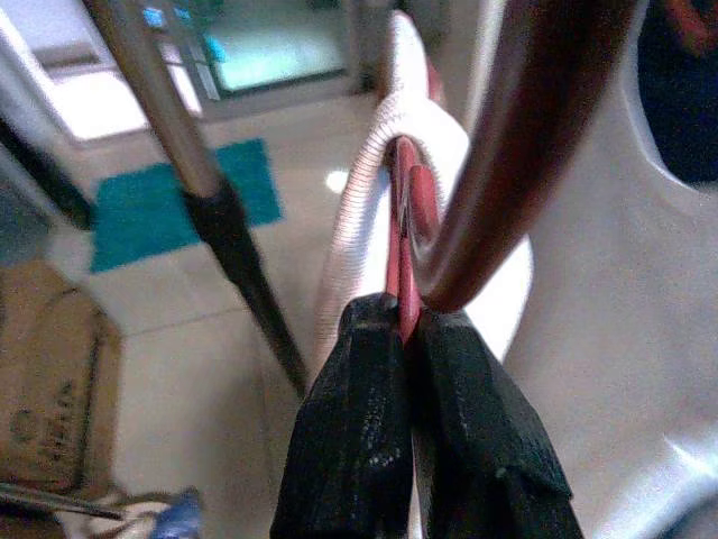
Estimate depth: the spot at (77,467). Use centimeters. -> Roughly 72.3 centimeters.
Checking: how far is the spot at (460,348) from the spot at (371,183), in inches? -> Best guess: 2.5 inches.
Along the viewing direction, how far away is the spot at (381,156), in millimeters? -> It's roughly 118 millimeters from the lens.
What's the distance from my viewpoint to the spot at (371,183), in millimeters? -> 120 millimeters.
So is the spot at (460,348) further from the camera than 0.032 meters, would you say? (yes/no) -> Yes.
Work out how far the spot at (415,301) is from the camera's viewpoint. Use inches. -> I'd say 3.3 inches.
